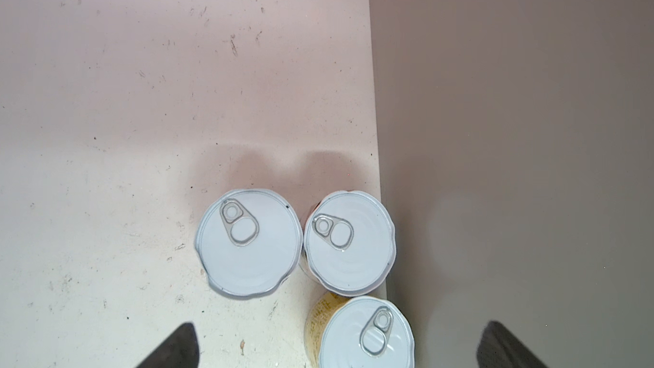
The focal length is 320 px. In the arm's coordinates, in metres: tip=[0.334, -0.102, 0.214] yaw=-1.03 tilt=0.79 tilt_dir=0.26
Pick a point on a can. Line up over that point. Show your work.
Can: pixel (249, 233)
Where the gripper would land: (272, 291)
Offset right in the picture ≈ -0.024 m
Offset up in the picture ≈ 0.041 m
Picture right, in the arm's axes = (cos(yaw), sin(yaw)) = (cos(-1.03), sin(-1.03)) = (0.515, -0.857)
Picture up, in the arm's axes = (-sin(yaw), cos(yaw)) = (0.857, 0.515)
Move = offset right × picture right + offset up × picture up = -0.024 × (0.515, -0.857) + 0.041 × (0.857, 0.515) = (0.023, 0.042) m
Goal = tip + move = (0.334, -0.102) + (0.023, 0.042) = (0.357, -0.060) m
Length of the move = √(0.023² + 0.042²) = 0.048 m
Lined up before moving (within 0.02 m)? 0.048 ≥ 0.02, so no
